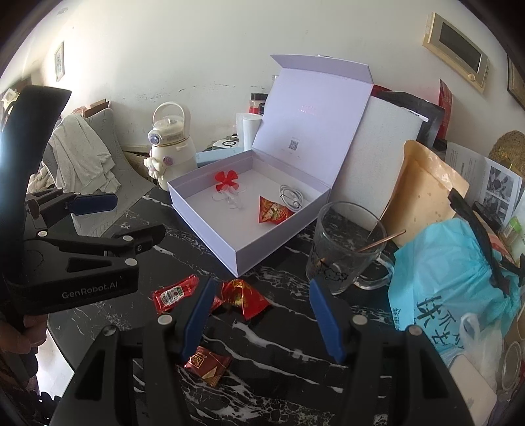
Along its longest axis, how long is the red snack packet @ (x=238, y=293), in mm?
57 mm
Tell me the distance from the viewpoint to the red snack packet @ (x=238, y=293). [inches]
9.4 in
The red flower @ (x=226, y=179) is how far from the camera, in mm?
414 mm
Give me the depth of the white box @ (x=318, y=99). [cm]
33.2 cm
